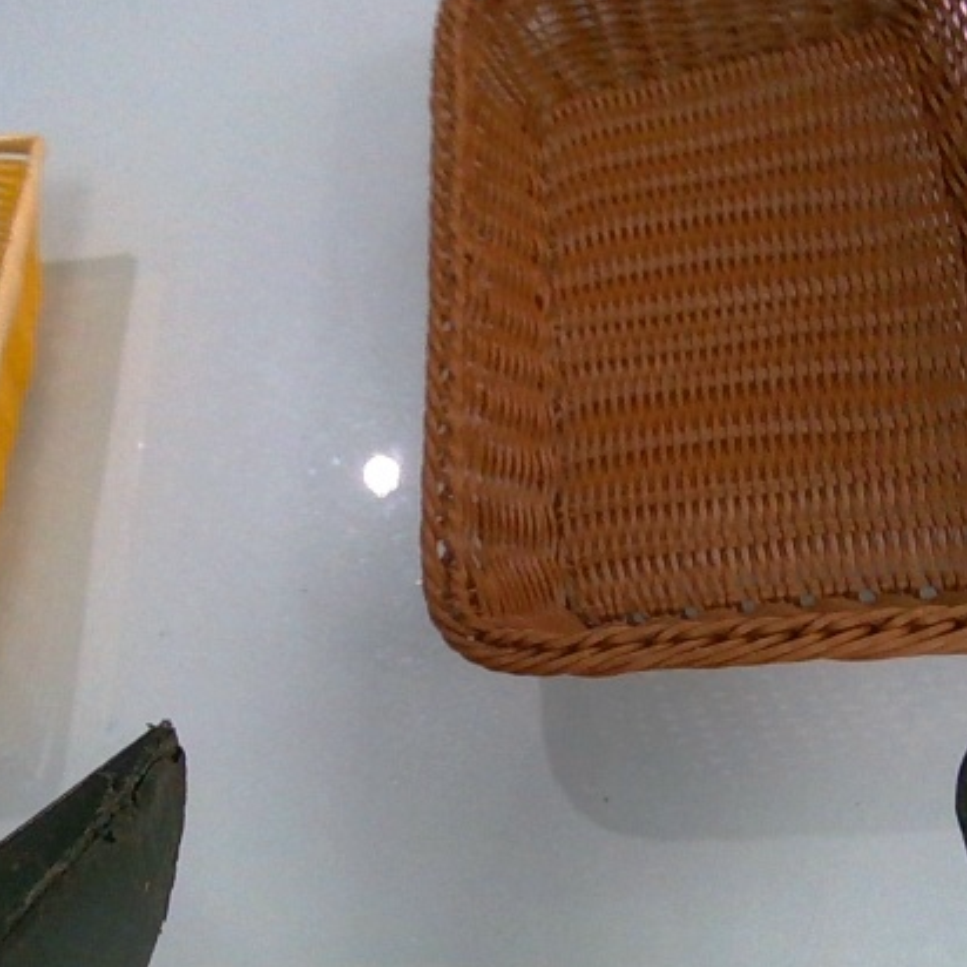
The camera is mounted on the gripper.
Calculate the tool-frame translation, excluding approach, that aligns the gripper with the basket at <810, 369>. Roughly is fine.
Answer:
Right by 5 inches, then down by 2 inches.
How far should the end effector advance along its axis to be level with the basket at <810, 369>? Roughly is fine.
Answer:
11 inches.
